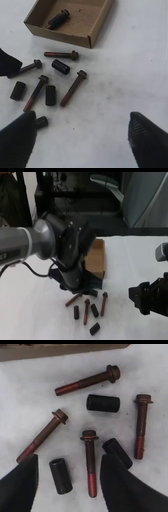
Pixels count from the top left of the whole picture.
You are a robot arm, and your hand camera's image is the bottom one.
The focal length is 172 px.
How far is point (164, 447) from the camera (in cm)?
20.7
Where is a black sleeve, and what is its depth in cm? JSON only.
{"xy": [60, 475], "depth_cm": 18.3}
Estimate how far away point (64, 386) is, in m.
0.19
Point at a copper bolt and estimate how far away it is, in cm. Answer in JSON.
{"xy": [90, 463], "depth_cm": 19.1}
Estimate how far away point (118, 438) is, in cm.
20.3
